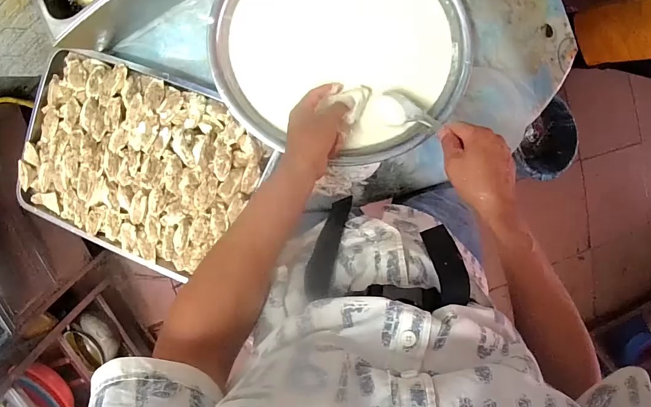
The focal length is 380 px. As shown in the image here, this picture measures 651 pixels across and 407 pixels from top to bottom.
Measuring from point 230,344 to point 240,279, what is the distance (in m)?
0.066

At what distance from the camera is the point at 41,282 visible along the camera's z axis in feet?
3.168

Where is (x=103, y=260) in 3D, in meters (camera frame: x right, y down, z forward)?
(-0.938, 0.203, 1.392)

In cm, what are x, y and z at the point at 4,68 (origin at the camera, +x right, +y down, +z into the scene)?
(-80.5, -41.6, 67.1)

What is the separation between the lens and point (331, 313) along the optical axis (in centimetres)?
30.7

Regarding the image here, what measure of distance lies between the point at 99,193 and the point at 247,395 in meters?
0.543

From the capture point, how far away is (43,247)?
1071mm

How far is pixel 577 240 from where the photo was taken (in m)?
1.384

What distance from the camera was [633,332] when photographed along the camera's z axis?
1.408m

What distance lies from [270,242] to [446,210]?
0.327 meters

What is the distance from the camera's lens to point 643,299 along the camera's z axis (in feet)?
4.609

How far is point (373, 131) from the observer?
545 mm

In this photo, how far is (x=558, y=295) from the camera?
0.342 m

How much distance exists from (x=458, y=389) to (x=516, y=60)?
60.2 cm

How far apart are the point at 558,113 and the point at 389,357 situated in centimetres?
116.3

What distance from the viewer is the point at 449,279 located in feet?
1.085

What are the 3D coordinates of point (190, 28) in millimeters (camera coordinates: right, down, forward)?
(-217, -308, 561)
